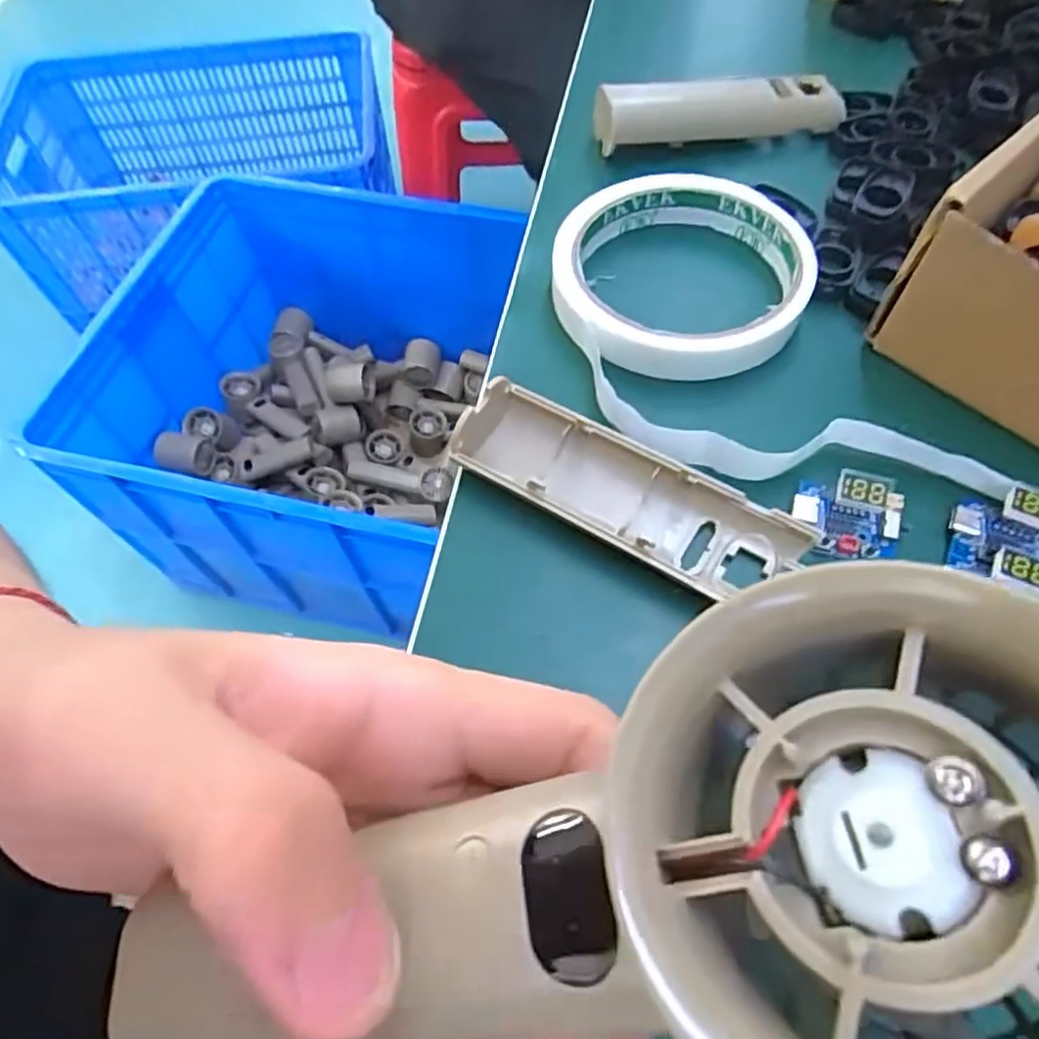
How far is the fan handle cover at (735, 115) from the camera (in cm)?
29.1
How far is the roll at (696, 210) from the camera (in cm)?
24.8
